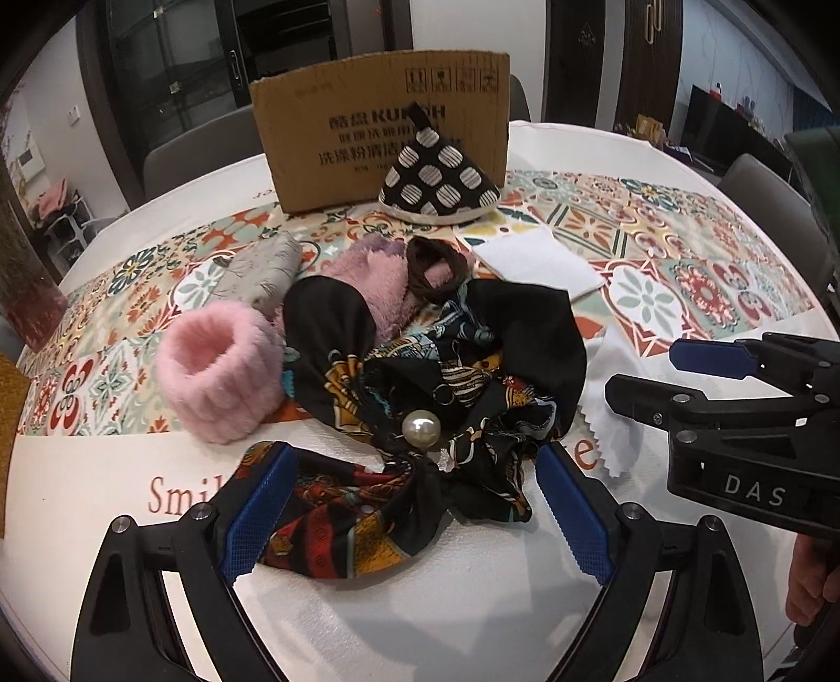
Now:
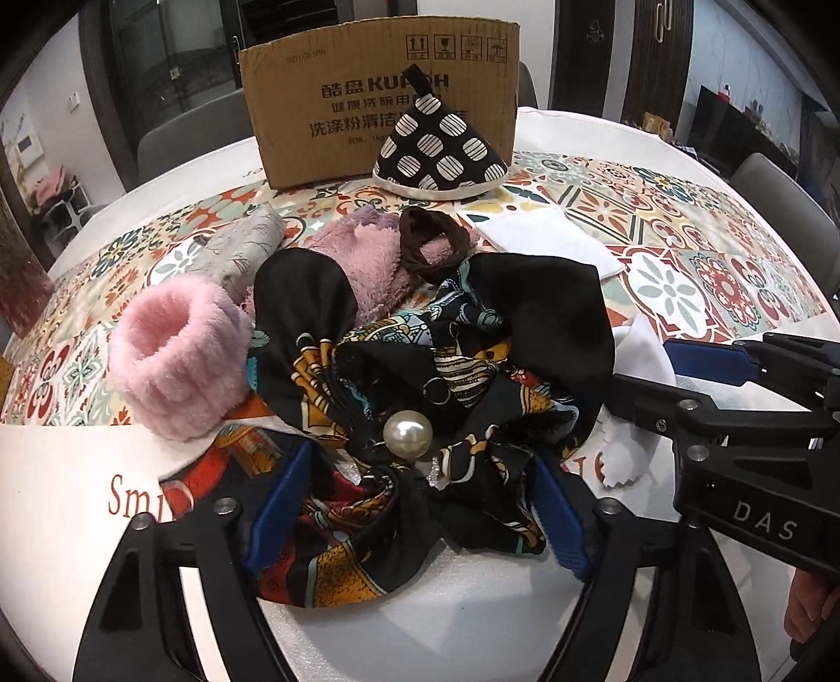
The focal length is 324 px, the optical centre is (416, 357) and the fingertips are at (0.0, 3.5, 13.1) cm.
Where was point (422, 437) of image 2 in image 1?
[432, 430]
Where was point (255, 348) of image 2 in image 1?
[289, 362]
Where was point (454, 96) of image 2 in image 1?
[450, 126]
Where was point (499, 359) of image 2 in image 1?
[493, 367]
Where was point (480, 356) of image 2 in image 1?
[477, 366]
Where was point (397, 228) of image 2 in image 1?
[404, 255]
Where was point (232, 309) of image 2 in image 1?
[269, 330]
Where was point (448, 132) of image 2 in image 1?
[446, 163]
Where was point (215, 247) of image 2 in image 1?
[238, 270]
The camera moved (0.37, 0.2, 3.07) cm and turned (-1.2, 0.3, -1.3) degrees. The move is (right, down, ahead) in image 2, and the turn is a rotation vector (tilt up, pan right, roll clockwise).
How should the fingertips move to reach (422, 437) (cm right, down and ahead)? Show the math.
Same point in image 1: (432, 430)
Lens distortion: small
Corrected for the turn = (432, 430) rotated by (1.2, -0.3, 1.3) degrees = (429, 423)
Shift in y = 423 - 437 = -14 px
Pixels from centre = 423 - 357 = 66 px
Depth = (focal length × move down - pixels from centre × move ahead) / shift = (324 × 0.2 - 66 × 3.07) / (-14) = (64.8 - 202.62) / (-14) = -137.82 / (-14) = 9.8 cm
Right of the camera = (x - centre x) × depth / focal length = (422 - 416) × 9.8 / 324 = 0.2 cm
Down from the camera = (y - centre y) × depth / focal length = (437 - 357) × 9.8 / 324 = 2.4 cm
From the fingertips = (right, down, depth) - fingertips = (0.2, 2.4, 9.8) - (0.0, 3.5, 13.1) = (0.2, -1.1, -3.3) cm
If I closed now, would that point be between the fingertips? maybe
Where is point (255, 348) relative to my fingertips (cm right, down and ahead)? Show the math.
Same point in image 1: (289, 362)
Lens distortion: too large to triangulate
Estimated depth ≈ 13.1 cm
Right of the camera ≈ -7.1 cm
Down from the camera ≈ -0.4 cm
From the fingertips = (right, down, depth) - fingertips = (-7.1, -0.4, 13.1) - (0.0, 3.5, 13.1) = (-7.1, -3.9, 0.0) cm
If I closed now, would that point be between the fingertips? no
